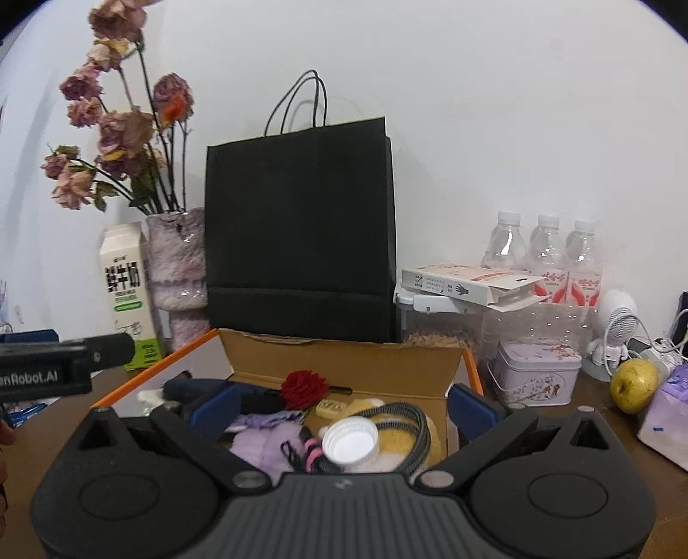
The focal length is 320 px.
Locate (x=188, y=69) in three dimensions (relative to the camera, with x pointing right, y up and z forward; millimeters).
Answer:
(-304, 468, 433)

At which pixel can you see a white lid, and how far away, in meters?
[351, 439], 0.213 meters

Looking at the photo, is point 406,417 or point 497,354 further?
point 497,354

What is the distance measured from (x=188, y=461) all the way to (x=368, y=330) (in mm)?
318

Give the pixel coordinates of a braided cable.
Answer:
(419, 424)

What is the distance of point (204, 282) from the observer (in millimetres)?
432

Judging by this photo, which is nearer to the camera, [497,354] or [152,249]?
[497,354]

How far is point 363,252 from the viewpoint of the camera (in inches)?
13.80

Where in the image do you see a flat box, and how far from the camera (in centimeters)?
(469, 286), 31.1 centimeters

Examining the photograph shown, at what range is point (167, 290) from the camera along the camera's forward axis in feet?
1.378

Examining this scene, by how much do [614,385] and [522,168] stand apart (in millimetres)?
321

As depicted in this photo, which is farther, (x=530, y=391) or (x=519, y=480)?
(x=530, y=391)

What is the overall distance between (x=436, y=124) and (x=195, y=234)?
1.239 feet

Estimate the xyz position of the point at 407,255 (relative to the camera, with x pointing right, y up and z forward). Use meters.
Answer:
(0.091, 0.079, 0.454)

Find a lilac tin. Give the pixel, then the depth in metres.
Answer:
[533, 379], 0.319 metres

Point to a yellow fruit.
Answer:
[634, 385]

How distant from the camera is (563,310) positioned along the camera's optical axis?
0.368 m

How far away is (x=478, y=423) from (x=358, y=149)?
30.6 centimetres

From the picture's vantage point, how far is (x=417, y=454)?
18.4cm

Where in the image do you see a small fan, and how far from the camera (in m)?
(615,327), 0.334 m

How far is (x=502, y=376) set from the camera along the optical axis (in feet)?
1.136

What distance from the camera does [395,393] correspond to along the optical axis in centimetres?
37.6

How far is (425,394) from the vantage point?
36.7 centimetres
